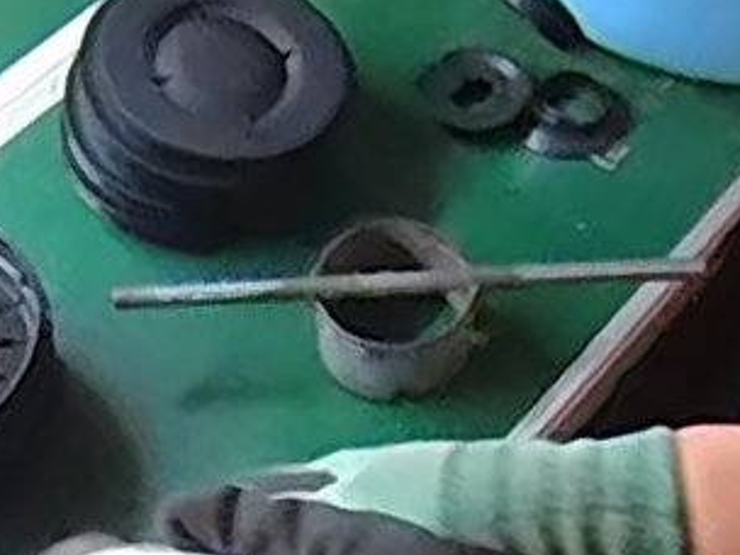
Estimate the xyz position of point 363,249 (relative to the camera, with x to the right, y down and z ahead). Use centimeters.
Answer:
(-0.4, -1.5, 72.0)

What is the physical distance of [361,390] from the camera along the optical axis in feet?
2.214

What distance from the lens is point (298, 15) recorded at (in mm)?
749

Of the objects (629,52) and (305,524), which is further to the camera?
(629,52)

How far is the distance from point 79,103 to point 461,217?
223 mm

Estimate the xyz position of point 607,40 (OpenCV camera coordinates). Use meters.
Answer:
(0.136, -0.137, 0.811)

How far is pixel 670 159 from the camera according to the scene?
0.786 metres

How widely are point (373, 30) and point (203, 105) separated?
17.0 centimetres

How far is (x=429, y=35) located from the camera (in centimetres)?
83.0

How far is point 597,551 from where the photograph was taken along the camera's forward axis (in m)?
0.404

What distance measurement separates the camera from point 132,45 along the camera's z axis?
0.698 m

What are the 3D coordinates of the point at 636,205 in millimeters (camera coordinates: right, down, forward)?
(146, -39, 772)

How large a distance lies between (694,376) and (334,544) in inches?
23.64

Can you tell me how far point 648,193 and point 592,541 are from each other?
1.326 ft

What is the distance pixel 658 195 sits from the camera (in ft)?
2.544

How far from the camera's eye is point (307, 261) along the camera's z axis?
704 millimetres

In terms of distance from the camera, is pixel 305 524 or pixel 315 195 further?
pixel 315 195

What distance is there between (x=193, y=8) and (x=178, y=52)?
0.033 meters

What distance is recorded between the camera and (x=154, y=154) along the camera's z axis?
674 mm

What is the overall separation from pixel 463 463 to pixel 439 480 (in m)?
0.011
